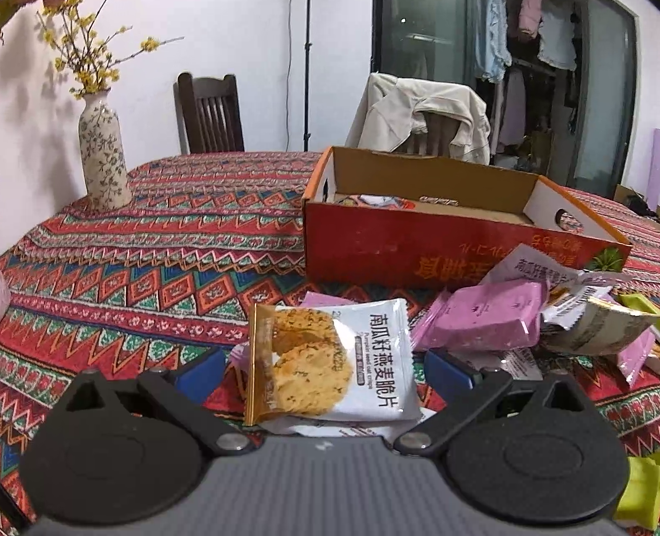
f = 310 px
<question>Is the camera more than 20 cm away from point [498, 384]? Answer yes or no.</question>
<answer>No</answer>
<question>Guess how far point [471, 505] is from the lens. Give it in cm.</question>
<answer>It's 3.9 cm away.</answer>
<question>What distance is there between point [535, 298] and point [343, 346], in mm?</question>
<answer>Best guess: 122 mm.</answer>
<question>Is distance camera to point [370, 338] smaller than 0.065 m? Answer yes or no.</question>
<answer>No</answer>
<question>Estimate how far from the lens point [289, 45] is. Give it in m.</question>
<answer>I'd estimate 1.419 m.</answer>
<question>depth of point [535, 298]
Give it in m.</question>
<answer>0.162 m.</answer>
